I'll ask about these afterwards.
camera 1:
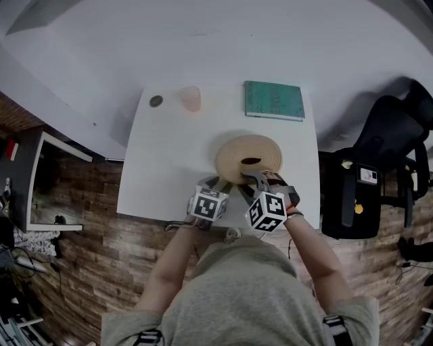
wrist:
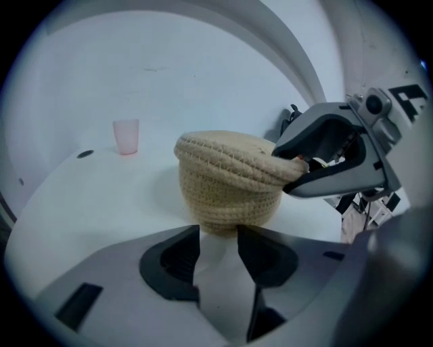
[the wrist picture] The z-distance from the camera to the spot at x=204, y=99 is 39.1 cm.
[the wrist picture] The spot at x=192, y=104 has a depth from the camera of 38.0 cm.
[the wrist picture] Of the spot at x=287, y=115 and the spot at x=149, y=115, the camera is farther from the spot at x=287, y=115.
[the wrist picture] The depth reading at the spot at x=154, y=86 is 27.6 cm.
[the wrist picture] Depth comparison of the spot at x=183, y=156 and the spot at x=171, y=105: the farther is the spot at x=171, y=105.
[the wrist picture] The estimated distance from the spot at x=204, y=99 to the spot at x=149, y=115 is 23.7 cm.
